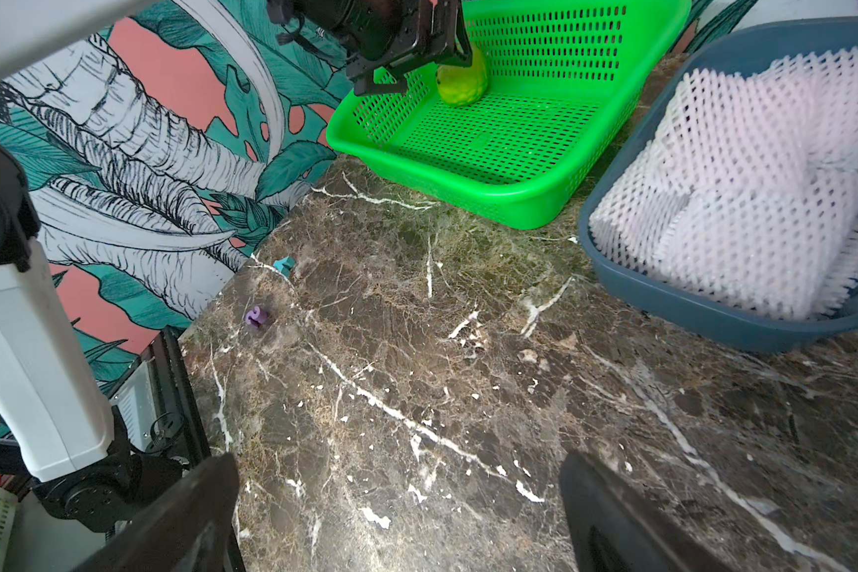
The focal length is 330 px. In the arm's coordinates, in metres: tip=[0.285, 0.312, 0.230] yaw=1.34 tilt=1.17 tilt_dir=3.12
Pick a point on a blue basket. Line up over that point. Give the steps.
Blue basket: at (742, 53)
Going straight down, the gripper lands at: (519, 527)
Offset right in the image ≈ 0.261 m
Offset up in the image ≈ 0.301 m
Image right, in the arm's axes = (cos(yaw), sin(yaw)) = (cos(1.34), sin(1.34)) = (0.229, 0.973)
Image up, in the arm's axes = (-sin(yaw), cos(yaw)) = (-0.973, 0.229)
Move = offset right × image right + offset up × image up = 0.261 × (0.229, 0.973) + 0.301 × (-0.973, 0.229) = (-0.233, 0.323) m
Target = tip + move = (0.285, 0.312) + (-0.233, 0.323) = (0.052, 0.635) m
Distance to move = √((-0.233)² + 0.323²) = 0.398 m
Lined up before moving (within 0.02 m)? 0.398 ≥ 0.02, so no
